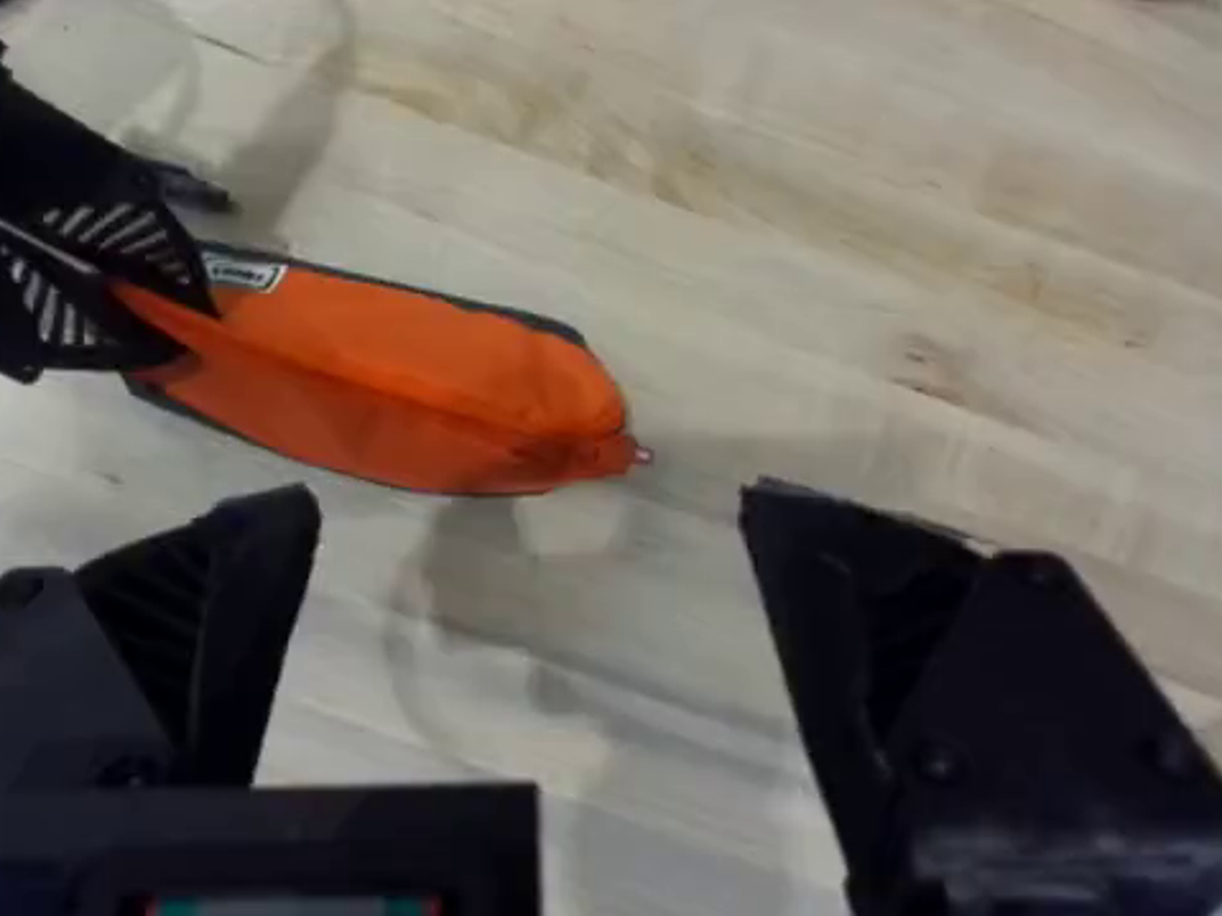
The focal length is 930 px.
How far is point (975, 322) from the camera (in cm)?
44.7
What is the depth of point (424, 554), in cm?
44.1
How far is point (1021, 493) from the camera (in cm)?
44.6
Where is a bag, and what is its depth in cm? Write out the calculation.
Position in the image: (373, 366)
Endpoints: (168, 333), (632, 440)
Apparent size = sqrt((632 - 168)**2 + (440 - 333)**2) = 476 px
Real size ~ 18.7 cm
Depth = focal length * real size / apparent size = 930 * 18.7 / 476 = 36.5 cm
